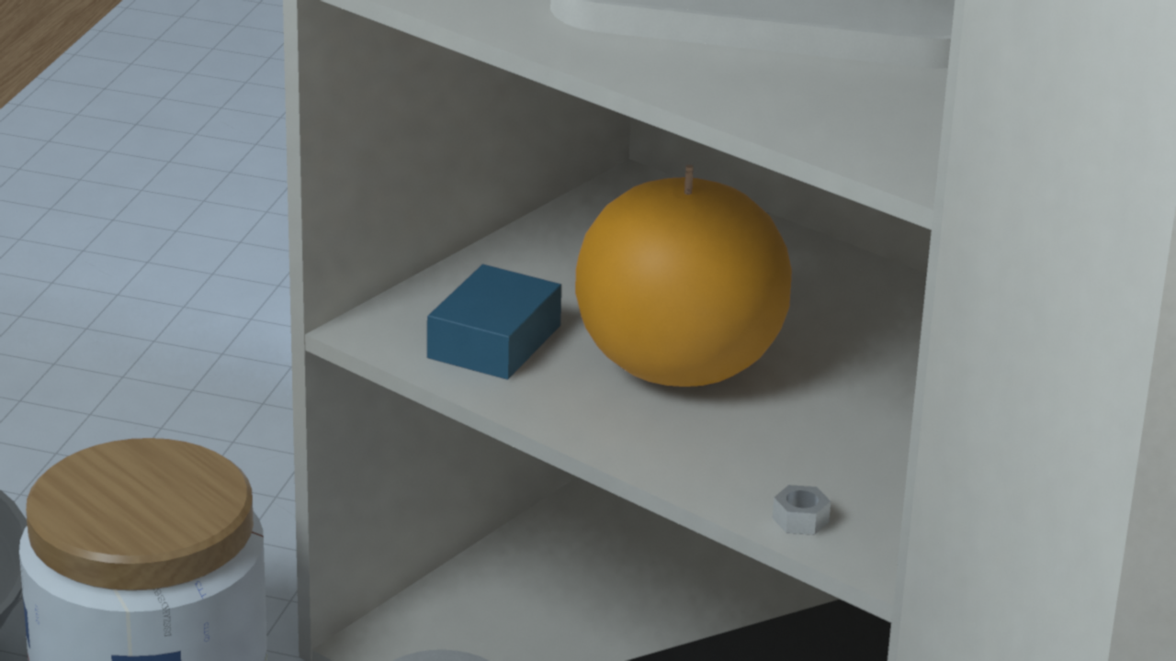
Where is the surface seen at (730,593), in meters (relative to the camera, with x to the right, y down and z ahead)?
(0.057, 0.105, 1.151)

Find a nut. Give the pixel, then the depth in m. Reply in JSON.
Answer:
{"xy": [801, 509], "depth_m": 0.936}

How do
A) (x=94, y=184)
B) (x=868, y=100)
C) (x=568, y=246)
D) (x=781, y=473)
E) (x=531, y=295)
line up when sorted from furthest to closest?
(x=94, y=184), (x=568, y=246), (x=531, y=295), (x=781, y=473), (x=868, y=100)

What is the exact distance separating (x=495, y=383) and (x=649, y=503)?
0.282ft

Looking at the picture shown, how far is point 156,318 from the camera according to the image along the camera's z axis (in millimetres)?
1339

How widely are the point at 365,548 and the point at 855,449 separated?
224 mm

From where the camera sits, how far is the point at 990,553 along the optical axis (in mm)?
739

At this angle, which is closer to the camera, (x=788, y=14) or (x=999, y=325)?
(x=999, y=325)

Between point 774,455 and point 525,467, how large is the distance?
22.6 cm

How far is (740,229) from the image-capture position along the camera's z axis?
984 millimetres

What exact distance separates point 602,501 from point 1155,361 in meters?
0.660

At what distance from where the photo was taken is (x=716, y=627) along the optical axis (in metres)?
1.131

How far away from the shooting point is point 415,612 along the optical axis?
44.63 inches

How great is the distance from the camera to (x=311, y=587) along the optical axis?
109.7 centimetres

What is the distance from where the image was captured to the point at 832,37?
92.2 centimetres

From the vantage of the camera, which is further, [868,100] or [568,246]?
[568,246]

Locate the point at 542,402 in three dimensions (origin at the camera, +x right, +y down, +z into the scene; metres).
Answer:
(-0.016, 0.025, 1.005)

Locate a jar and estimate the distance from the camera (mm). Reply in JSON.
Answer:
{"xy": [143, 557], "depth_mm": 1009}

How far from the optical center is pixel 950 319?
32.06 inches
